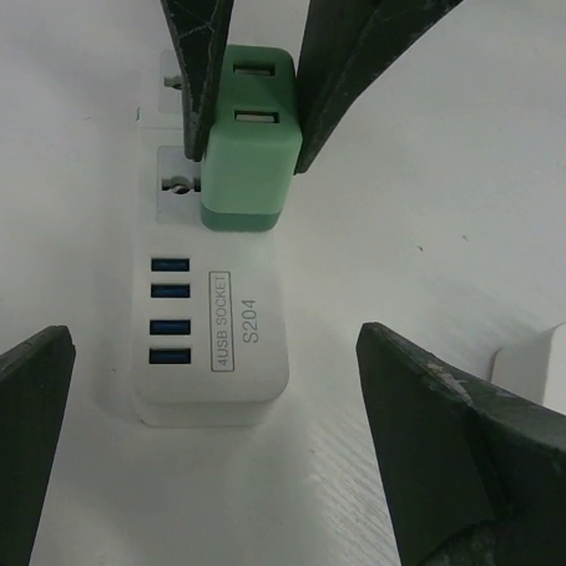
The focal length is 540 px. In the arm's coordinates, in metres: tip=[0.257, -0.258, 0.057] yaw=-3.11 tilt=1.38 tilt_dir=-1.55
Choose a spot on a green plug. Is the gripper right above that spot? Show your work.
Green plug: pixel (256, 135)
Where the gripper would land: (214, 358)
Gap right in the picture ≈ 0.010 m
Gap up in the picture ≈ 0.047 m
Picture right, in the arm's axes = (cos(yaw), sin(yaw)) = (cos(-3.11), sin(-3.11)) = (-1.000, -0.032)
Picture up, in the arm's axes = (-sin(yaw), cos(yaw)) = (0.032, -1.000)
Move = gap right · picture right + gap up · picture up = 0.010 · (-1.000, -0.032) + 0.047 · (0.032, -1.000) = (-0.008, -0.047) m
Goal = tip + move = (0.257, -0.258) + (-0.008, -0.047) = (0.249, -0.305) m
Distance to move = √((-0.008)² + (-0.047)²) = 0.048 m
Lined up (within 0.02 m)? 0.048 ≥ 0.02, so no
